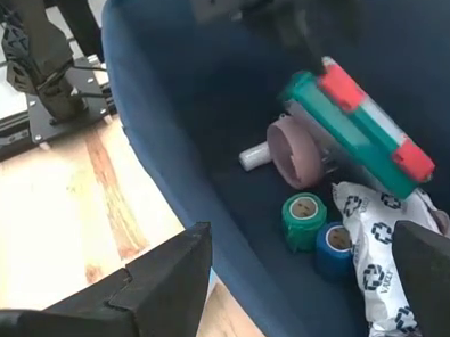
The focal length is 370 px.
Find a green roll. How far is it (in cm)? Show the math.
Position in the image: (302, 218)
Endpoints: (304, 192), (304, 251)
Apparent size = 251 - 192 = 59 px
True size: about 6.5 cm
Depth = focal length * true size / apparent size = 370 * 6.5 / 59 = 40.8 cm
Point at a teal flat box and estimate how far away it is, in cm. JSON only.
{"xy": [351, 124], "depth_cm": 31.1}
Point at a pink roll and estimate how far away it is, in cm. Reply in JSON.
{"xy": [294, 151], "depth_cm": 40.9}
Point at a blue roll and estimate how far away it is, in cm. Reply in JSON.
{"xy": [333, 244], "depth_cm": 37.7}
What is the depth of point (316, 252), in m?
0.398
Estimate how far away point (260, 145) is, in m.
0.504
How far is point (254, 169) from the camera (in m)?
0.516
